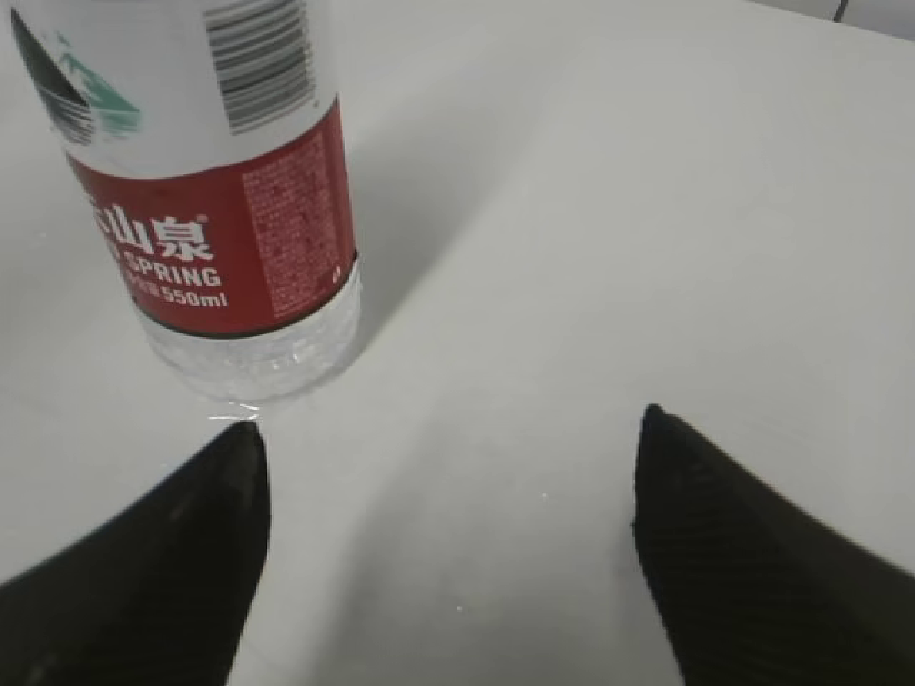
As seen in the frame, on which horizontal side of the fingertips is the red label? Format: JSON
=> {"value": "left"}
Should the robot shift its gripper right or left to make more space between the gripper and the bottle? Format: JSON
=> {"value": "right"}
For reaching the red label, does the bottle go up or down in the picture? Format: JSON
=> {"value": "down"}
